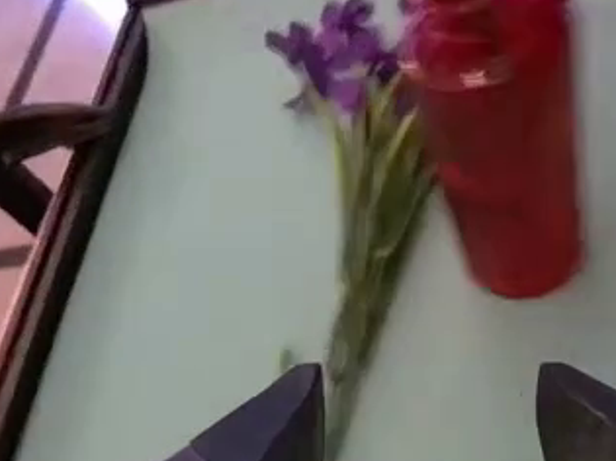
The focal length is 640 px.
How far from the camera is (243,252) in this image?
314mm

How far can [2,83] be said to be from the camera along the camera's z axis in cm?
233.5

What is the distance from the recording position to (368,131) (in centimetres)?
31.2

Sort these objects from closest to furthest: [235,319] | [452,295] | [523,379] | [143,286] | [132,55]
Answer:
[523,379] → [452,295] → [235,319] → [143,286] → [132,55]

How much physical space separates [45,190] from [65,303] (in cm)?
10.0

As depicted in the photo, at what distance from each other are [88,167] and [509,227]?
256 mm

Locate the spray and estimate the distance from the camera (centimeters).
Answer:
[356,163], 30.7 centimeters

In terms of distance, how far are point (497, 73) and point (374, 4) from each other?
226mm

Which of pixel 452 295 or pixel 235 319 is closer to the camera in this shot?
pixel 452 295

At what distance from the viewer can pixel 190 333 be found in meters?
0.30

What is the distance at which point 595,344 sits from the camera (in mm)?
223

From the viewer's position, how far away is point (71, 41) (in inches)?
91.66

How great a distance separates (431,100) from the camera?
0.614ft

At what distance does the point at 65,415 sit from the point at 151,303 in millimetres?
63

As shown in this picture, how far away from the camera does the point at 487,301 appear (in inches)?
9.84

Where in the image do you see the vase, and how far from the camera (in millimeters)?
[513, 145], 190 millimeters

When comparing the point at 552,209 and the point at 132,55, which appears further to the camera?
the point at 132,55

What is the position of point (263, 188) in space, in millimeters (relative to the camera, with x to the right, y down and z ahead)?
(-22, -21, 333)

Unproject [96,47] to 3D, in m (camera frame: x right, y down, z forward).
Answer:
(-0.694, -0.603, 2.246)
